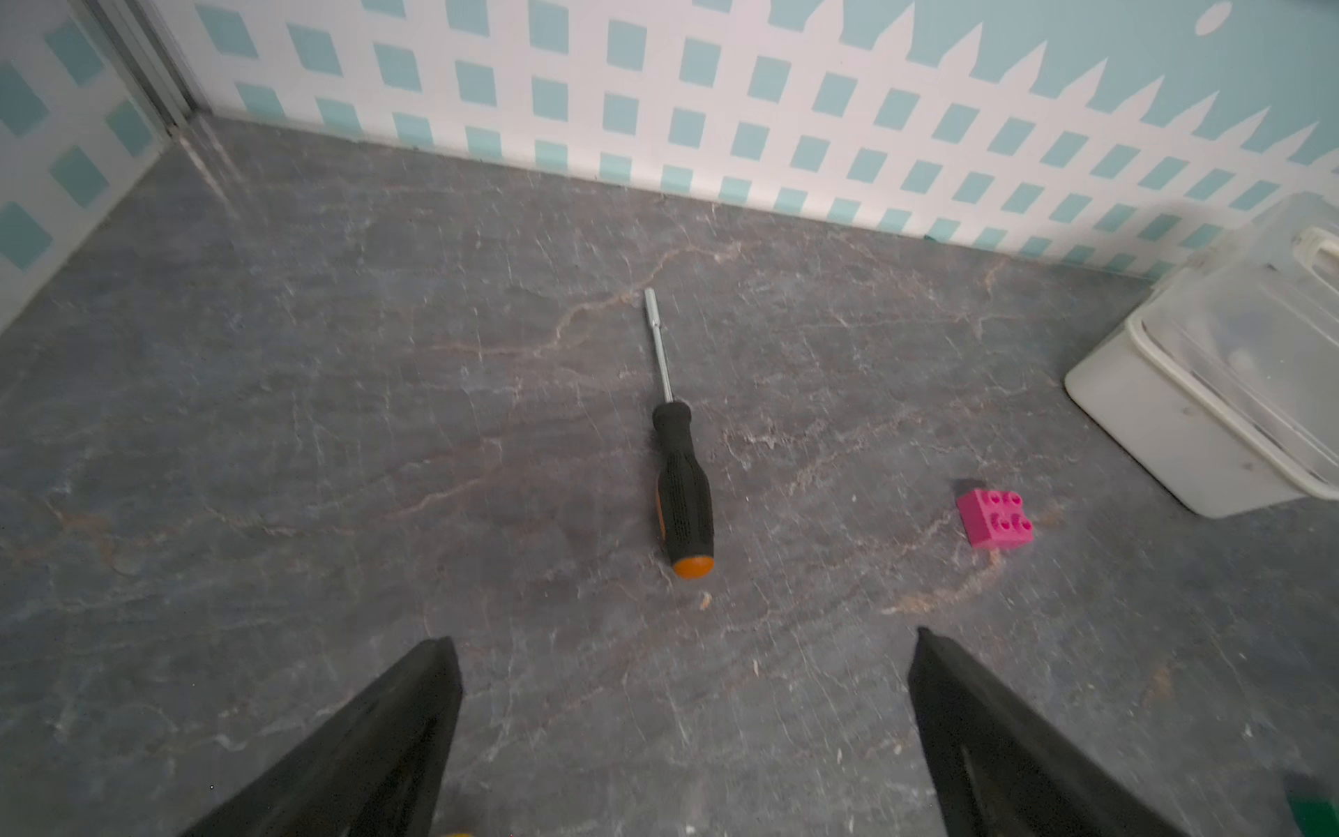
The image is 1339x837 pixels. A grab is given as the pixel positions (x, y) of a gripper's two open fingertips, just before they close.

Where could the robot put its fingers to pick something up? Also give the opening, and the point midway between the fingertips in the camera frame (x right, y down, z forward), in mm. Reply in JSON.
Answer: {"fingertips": [[968, 480], [1010, 569]], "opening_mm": 58, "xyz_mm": [209, 72, 311]}

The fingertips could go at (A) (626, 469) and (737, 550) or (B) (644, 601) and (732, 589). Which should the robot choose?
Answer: A

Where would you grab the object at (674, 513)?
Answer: [[635, 493], [716, 489]]

